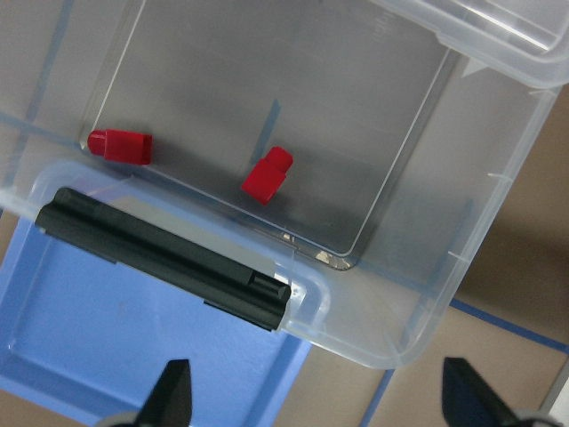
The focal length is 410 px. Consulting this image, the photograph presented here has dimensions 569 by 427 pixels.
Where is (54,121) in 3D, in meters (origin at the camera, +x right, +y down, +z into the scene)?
(-0.248, -0.097, 0.436)

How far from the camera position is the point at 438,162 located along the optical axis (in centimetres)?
45.0

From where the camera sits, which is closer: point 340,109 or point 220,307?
point 220,307

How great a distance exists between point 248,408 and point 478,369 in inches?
10.89

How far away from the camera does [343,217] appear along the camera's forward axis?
17.95 inches

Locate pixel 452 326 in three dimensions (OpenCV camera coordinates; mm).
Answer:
(192, 132, 479)

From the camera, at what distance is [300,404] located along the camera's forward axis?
486mm

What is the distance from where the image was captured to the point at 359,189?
0.45m

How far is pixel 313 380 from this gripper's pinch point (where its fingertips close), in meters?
0.35

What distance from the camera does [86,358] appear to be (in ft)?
1.55

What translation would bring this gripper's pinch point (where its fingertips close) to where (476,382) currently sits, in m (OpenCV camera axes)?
(0.046, -0.007, -0.036)

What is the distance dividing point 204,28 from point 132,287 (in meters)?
0.29

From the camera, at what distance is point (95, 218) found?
28.5cm

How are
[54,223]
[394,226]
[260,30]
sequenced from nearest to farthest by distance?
1. [54,223]
2. [260,30]
3. [394,226]

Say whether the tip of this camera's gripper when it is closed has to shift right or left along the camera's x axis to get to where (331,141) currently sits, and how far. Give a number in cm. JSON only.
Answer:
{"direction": "right", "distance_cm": 3.5}

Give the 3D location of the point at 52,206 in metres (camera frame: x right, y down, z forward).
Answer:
(-0.160, -0.004, 0.280)

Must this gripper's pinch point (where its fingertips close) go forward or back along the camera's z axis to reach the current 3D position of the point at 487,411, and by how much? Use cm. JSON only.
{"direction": "back", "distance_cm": 4.8}

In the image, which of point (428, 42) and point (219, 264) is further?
point (428, 42)

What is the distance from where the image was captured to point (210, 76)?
43.3cm

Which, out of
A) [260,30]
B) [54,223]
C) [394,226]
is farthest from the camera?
[394,226]

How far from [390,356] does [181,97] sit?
12.73 inches

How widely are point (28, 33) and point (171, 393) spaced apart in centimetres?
45.1

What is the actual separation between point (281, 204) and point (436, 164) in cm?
17.6

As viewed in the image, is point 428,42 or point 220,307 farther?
point 428,42

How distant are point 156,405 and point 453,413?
95 mm

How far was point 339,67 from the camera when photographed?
1.424 feet

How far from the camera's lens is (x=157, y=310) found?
0.47 m
